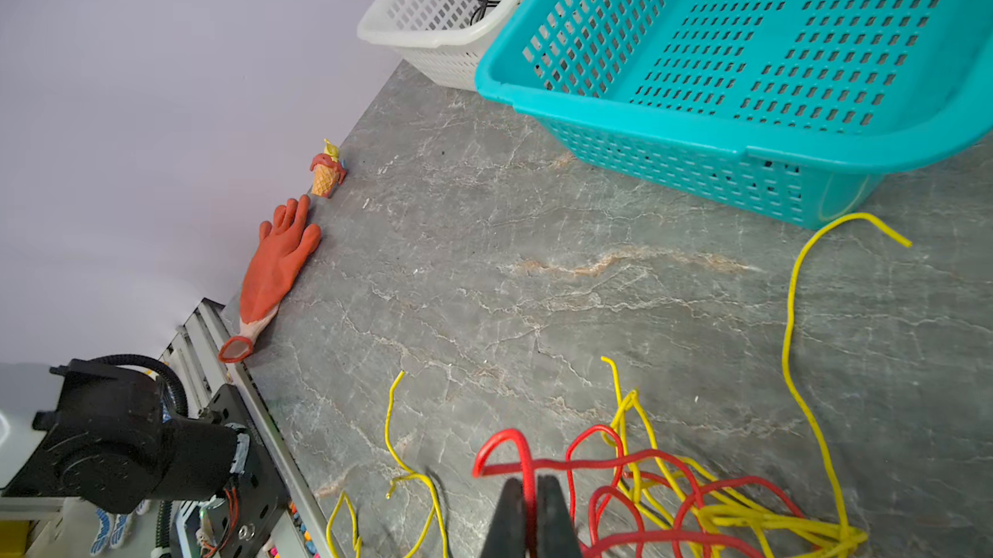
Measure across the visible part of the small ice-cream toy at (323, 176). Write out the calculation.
Real span ~ 6.4 cm
Edges: (313, 195), (338, 152)
Apparent span = sqrt((338 - 313)**2 + (195 - 152)**2) = 50 px
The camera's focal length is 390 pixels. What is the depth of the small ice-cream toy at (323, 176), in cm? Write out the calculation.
Depth = focal length * real span / apparent span = 390 * 6.4 / 50 = 49.9 cm
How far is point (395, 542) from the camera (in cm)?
26.9
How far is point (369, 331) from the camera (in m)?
0.38
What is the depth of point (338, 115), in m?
0.64
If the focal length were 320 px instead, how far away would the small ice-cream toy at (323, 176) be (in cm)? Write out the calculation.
Depth = focal length * real span / apparent span = 320 * 6.4 / 50 = 41.0 cm
